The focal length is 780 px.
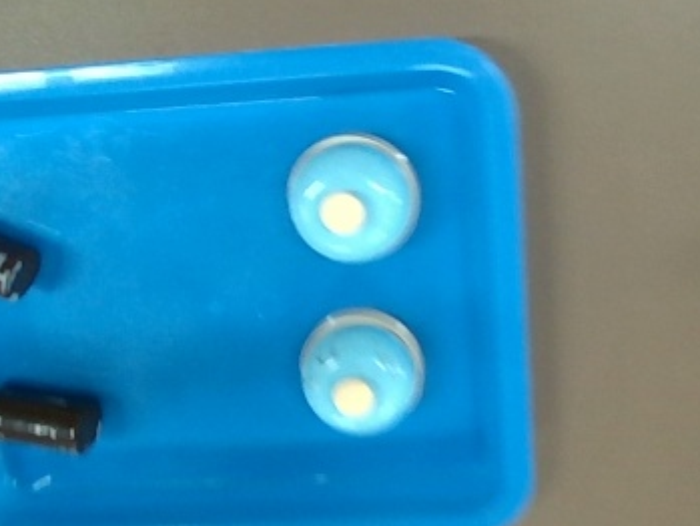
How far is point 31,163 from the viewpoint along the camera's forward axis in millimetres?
432

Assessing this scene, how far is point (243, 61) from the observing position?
0.368 metres

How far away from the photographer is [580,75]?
370mm

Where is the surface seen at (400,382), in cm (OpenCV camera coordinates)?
(2.6, 6.0, 39.2)

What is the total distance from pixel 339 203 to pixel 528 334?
0.424 ft

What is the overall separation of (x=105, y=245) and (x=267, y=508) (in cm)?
17.2

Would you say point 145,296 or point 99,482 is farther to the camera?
point 99,482

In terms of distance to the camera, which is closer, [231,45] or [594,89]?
[594,89]

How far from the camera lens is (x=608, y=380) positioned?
41.2 cm

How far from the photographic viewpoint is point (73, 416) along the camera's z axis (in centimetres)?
45.0

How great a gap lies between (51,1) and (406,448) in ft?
0.973

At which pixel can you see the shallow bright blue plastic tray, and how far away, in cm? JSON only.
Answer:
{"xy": [510, 290], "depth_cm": 37.4}

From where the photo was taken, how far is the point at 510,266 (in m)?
0.371

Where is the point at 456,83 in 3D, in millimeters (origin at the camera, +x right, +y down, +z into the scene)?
(51, -85, 366)

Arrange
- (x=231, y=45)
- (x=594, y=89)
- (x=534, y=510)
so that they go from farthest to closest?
1. (x=534, y=510)
2. (x=231, y=45)
3. (x=594, y=89)

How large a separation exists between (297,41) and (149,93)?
7.5 cm

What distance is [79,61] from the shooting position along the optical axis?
1.354 feet

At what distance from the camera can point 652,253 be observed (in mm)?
388
